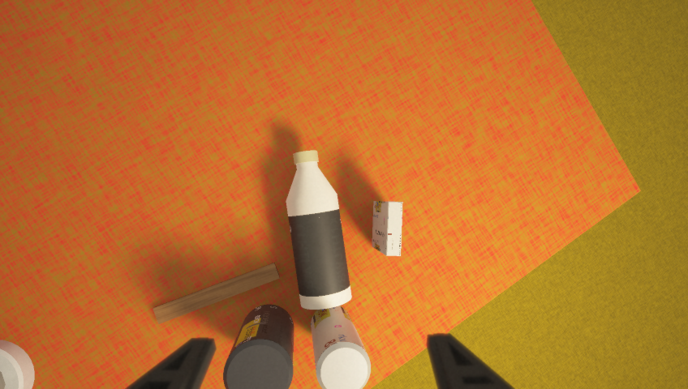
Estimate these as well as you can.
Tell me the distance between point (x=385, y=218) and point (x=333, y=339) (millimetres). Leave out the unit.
143

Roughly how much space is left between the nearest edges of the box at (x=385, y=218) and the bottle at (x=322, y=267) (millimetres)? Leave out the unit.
40

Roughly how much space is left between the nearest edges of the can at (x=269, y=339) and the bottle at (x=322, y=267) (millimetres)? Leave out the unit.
23

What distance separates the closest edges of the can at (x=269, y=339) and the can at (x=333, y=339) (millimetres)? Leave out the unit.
22

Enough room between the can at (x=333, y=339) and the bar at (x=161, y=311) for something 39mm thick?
Yes.

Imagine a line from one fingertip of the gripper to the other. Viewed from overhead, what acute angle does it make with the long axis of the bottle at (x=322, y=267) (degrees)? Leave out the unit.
83

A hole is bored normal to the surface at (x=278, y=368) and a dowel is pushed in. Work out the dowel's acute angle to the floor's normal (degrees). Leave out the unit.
0

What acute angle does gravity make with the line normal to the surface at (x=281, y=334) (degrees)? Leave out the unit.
90

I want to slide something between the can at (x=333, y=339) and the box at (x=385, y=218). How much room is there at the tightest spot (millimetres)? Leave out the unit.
87

